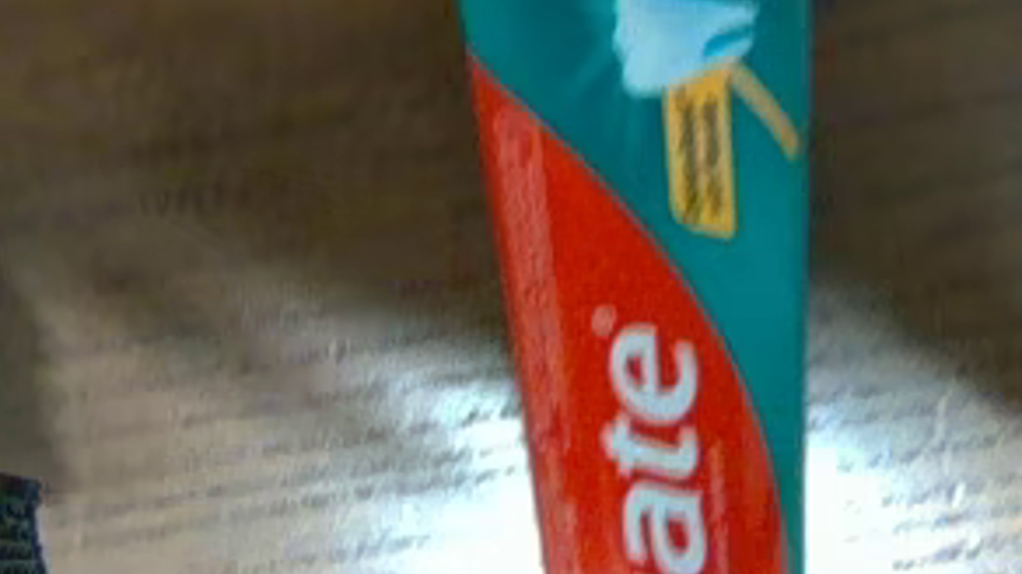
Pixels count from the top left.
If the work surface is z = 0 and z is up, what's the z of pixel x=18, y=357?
0.000 meters
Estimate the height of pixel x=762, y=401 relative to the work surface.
0.019 meters
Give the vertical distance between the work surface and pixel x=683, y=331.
0.019 meters
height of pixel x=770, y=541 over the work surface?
0.020 meters
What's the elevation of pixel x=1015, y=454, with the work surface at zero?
0.000 meters
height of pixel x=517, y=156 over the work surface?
0.015 meters
